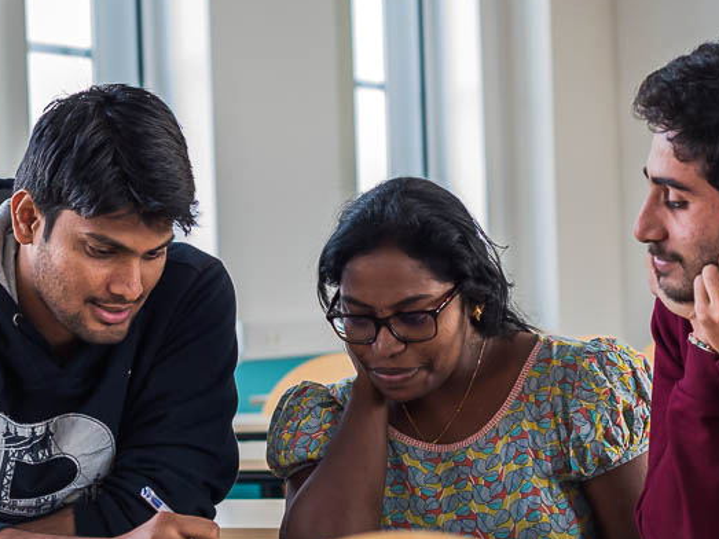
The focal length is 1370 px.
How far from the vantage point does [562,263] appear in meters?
6.15

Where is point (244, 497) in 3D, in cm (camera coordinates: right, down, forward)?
(-27, 52, 314)

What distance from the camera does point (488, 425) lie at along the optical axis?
183 cm

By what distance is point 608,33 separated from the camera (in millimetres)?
6601

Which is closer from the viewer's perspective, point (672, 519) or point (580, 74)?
point (672, 519)

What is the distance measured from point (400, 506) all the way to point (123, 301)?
471 millimetres

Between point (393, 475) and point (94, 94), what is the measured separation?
65 centimetres

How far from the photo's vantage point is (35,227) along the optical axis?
180 centimetres

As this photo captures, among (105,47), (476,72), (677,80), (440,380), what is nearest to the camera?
(677,80)

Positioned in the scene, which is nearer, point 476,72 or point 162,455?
point 162,455

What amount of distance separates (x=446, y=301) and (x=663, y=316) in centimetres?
30

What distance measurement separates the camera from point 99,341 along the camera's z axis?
181 centimetres

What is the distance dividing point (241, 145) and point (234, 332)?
9.32ft

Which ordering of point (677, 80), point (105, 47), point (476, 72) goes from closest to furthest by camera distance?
1. point (677, 80)
2. point (105, 47)
3. point (476, 72)

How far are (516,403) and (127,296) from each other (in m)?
0.54

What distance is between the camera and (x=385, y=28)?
594 centimetres

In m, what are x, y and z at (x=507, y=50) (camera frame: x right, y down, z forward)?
(0.67, -0.99, 6.25)

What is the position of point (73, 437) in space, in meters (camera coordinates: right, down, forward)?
(-0.39, 0.23, 1.84)

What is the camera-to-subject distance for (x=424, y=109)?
6.10 metres

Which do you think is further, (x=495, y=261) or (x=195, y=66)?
(x=195, y=66)

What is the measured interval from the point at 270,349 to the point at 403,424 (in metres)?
2.88

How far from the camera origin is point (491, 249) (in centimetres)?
198

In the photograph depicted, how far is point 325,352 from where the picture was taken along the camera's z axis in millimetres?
5074
